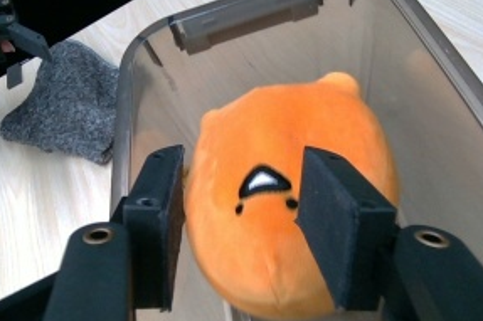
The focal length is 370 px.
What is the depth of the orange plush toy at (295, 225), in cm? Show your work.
True span ≈ 12.6 cm
Endpoints: (268, 85), (314, 316)
Apparent span = √((314 - 268)² + (316 - 85)²) = 236 px
Distance = focal length · true span / apparent span = 370 · 12.6 / 236 = 19.8 cm
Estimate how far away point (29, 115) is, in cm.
38.1
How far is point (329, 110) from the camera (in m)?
0.197
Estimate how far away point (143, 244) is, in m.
0.074
